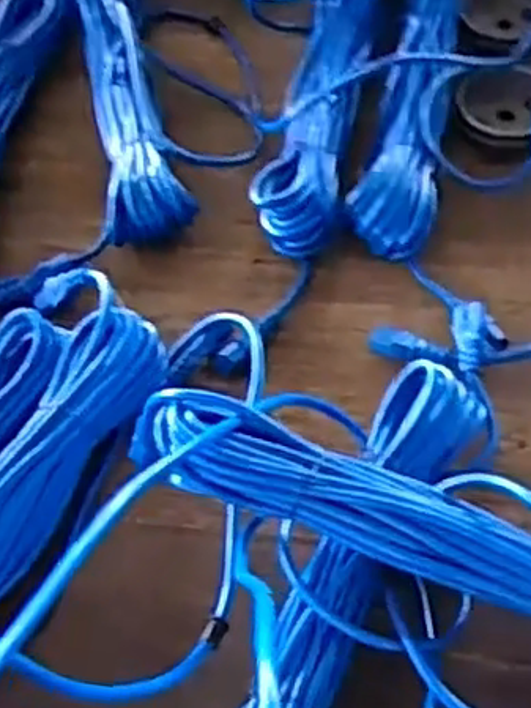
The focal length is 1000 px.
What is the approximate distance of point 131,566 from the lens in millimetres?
689

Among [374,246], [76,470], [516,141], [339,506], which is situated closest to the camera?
[339,506]

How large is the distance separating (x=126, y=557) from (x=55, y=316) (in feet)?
0.77

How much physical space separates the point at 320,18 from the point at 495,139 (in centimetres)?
21.4

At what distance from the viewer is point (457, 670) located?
0.62m

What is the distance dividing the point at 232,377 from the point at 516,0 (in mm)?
513

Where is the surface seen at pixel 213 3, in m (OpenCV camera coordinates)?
(-0.054, -0.381, 1.138)

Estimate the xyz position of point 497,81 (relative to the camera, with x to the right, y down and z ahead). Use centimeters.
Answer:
(21.0, -24.6, 90.6)

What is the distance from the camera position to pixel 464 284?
826 mm

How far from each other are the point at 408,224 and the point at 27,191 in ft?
1.12

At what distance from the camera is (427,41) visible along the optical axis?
3.040ft

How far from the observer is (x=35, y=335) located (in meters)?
0.77

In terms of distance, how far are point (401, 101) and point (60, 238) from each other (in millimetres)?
319

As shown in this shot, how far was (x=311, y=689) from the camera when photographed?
0.59 meters

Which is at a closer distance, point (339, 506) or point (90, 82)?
point (339, 506)

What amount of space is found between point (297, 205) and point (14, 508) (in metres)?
0.33

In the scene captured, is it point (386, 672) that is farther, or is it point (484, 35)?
point (484, 35)

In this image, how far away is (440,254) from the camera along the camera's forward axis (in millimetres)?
849

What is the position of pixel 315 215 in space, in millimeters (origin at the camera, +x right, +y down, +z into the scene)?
(42, -113, 827)

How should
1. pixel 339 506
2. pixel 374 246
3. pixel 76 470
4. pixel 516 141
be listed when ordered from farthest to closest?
pixel 516 141, pixel 374 246, pixel 76 470, pixel 339 506

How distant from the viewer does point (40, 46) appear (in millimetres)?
1002

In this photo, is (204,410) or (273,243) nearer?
(204,410)

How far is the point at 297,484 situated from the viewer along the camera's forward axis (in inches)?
24.29
